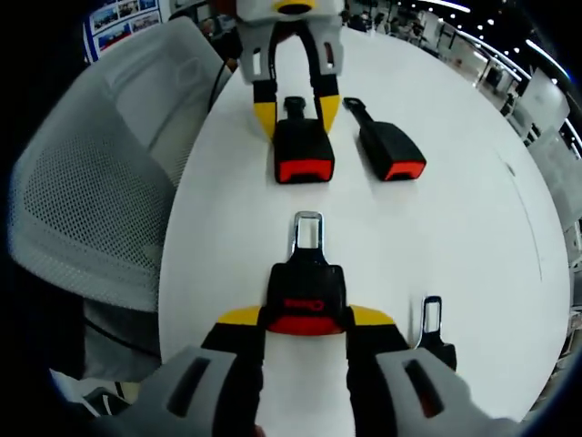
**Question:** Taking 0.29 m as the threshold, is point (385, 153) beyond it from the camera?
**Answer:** No.

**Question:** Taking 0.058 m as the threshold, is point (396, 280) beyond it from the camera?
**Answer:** Yes.

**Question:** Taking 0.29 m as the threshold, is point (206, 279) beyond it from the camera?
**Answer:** No.

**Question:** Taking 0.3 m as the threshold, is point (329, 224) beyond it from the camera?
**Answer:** No.

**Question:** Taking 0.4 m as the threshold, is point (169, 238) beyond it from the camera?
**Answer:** No.

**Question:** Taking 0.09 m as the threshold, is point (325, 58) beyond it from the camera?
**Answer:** Yes.

